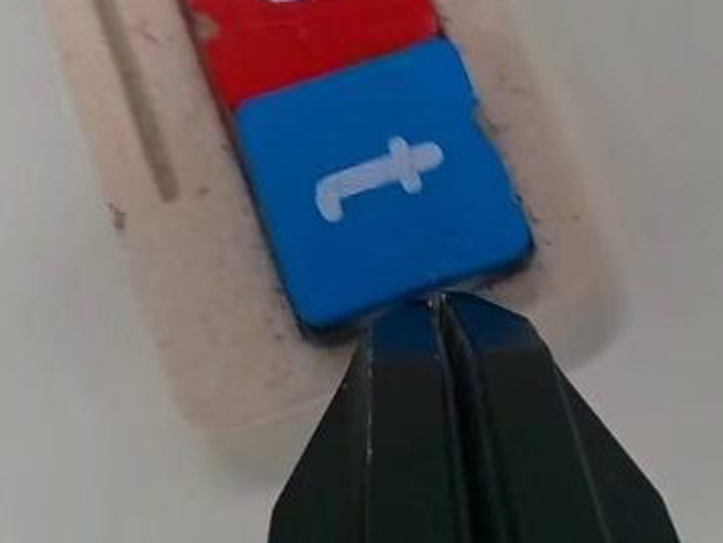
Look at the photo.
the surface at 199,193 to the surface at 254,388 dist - 2.6 centimeters.
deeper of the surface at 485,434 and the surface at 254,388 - The surface at 254,388.
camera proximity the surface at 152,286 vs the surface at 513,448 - The surface at 513,448.
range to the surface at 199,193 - 10.3 centimeters.
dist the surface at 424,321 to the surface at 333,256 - 1.8 centimeters.
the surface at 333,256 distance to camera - 9.6 centimeters.
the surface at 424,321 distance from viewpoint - 8.2 centimeters.
